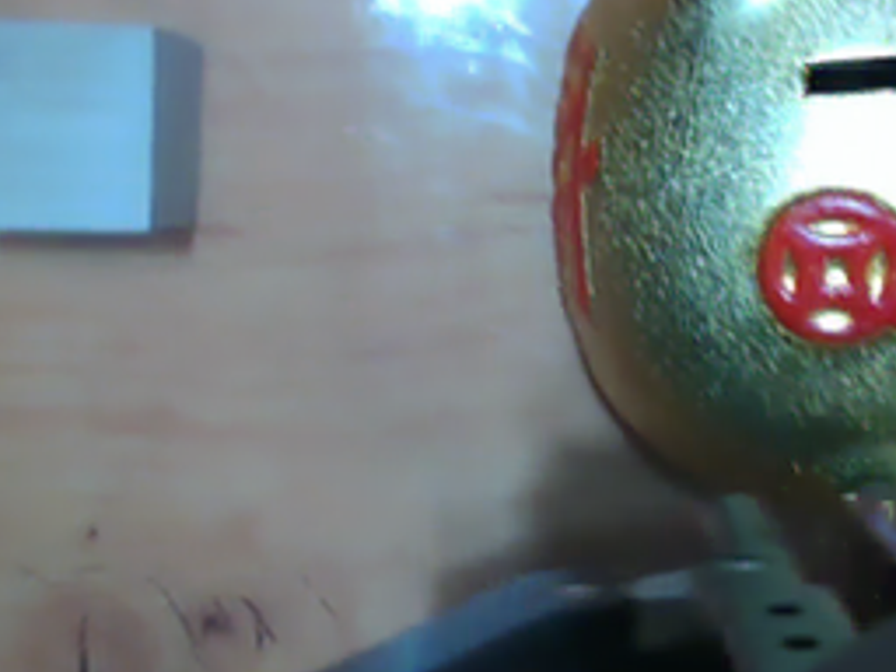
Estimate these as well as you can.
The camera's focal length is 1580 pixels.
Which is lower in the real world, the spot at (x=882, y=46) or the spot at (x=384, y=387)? The spot at (x=384, y=387).
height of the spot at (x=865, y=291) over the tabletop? 12.3 centimetres.
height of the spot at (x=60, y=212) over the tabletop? 4.8 centimetres.
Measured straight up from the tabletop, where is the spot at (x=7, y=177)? 4.9 centimetres.
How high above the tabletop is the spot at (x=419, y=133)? 0.0 centimetres.
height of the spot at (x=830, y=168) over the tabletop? 12.2 centimetres.
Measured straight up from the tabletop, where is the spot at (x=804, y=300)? 12.2 centimetres.
